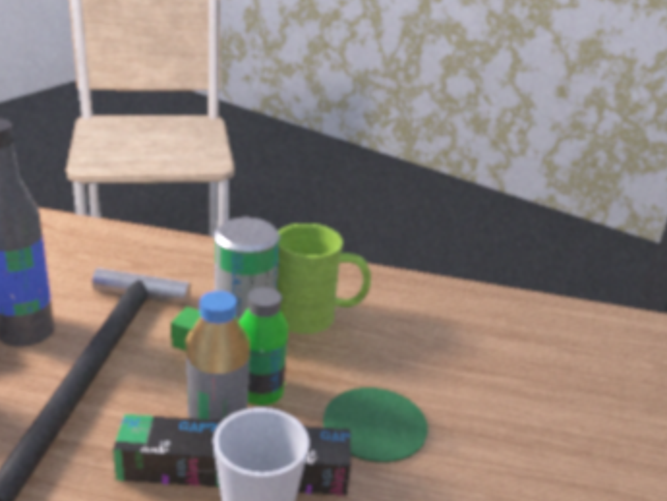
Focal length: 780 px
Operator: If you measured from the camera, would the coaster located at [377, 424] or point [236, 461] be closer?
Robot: Point [236, 461].
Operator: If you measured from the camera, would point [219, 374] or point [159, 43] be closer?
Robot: Point [219, 374].
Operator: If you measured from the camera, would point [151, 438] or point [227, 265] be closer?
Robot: Point [151, 438].
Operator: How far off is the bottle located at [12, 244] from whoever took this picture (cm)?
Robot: 73.5 centimeters.
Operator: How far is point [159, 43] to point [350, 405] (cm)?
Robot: 177.6 centimeters.
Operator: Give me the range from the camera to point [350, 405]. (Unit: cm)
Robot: 75.6 centimeters.
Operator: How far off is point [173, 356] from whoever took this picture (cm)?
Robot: 80.2 centimeters.
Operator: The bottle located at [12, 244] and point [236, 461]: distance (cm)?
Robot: 31.2 centimeters.
